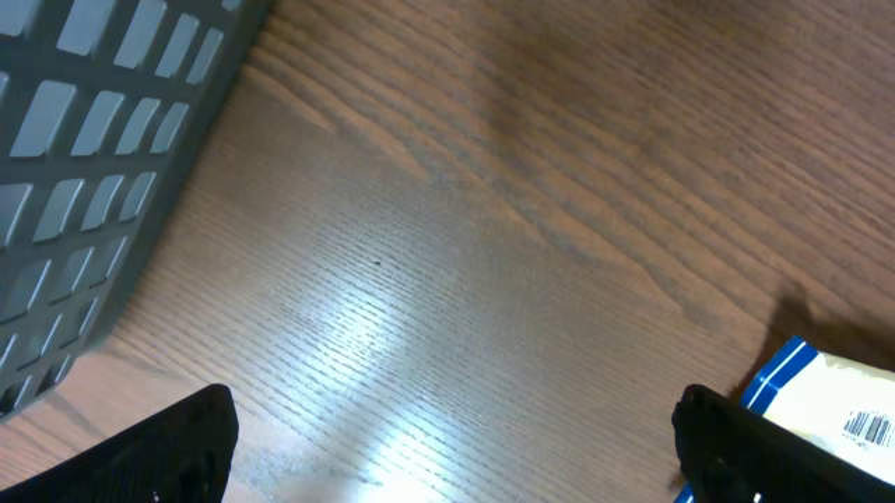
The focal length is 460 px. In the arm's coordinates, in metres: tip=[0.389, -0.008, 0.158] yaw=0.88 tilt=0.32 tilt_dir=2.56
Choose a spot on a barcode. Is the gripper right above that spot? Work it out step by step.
Barcode: pixel (869, 425)
Where the gripper would land: (459, 271)
Error right in the image ≈ 0.236 m
Error up in the image ≈ -0.084 m
Image right, in the arm's axes = (cos(yaw), sin(yaw)) = (cos(0.88), sin(0.88)) = (0.637, 0.771)
Image up, in the arm's axes = (-sin(yaw), cos(yaw)) = (-0.771, 0.637)
Move = error right * image right + error up * image up = 0.236 * (0.637, 0.771) + (-0.084) * (-0.771, 0.637) = (0.215, 0.128) m
Goal = tip + move = (0.389, -0.008) + (0.215, 0.128) = (0.604, 0.120) m
Distance to move = sqrt(0.215^2 + 0.128^2) = 0.250 m
Lined up (within 0.02 m)? 0.250 >= 0.02, so no
